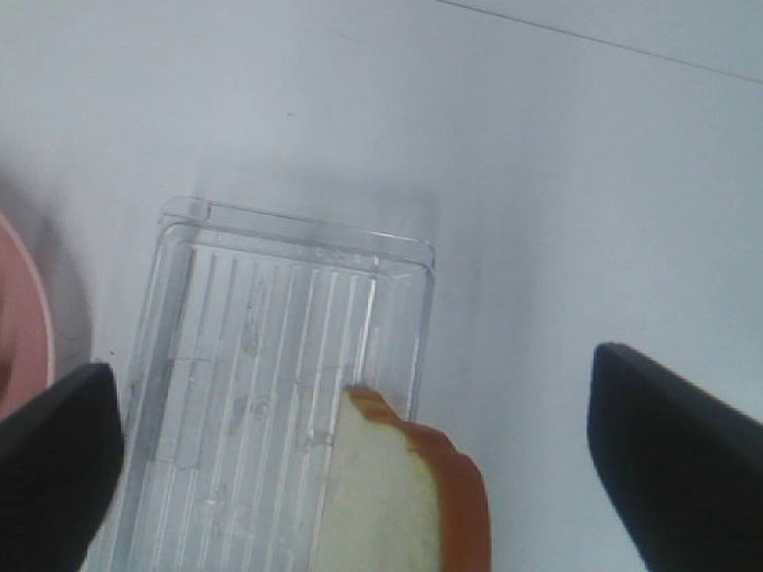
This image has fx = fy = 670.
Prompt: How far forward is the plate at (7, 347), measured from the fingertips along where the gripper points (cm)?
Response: ~18.0 centimeters

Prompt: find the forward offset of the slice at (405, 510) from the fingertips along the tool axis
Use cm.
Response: ~10.0 centimeters

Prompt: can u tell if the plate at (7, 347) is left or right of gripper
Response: left

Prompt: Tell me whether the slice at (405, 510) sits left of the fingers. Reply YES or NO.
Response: NO

